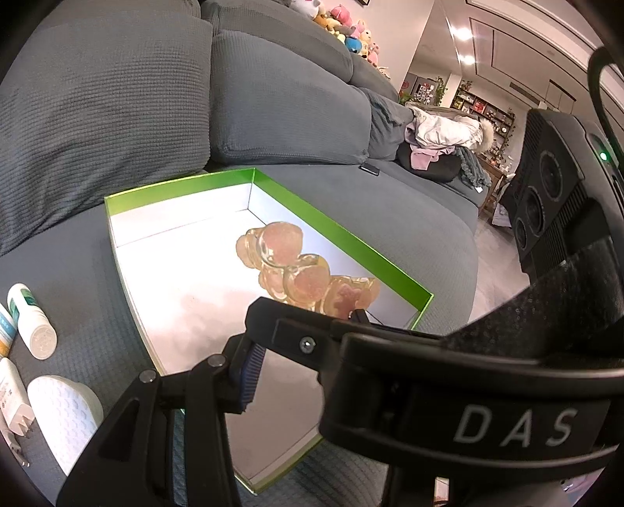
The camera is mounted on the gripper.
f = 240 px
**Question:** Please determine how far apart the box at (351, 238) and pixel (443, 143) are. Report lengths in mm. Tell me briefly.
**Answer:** roughly 1253 mm

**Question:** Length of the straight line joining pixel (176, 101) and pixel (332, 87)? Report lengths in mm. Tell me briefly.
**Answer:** ~480 mm

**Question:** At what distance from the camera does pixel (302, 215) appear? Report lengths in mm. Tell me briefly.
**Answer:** Looks like 271 mm.

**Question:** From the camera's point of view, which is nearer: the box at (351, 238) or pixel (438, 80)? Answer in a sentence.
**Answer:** The box at (351, 238) is in front.

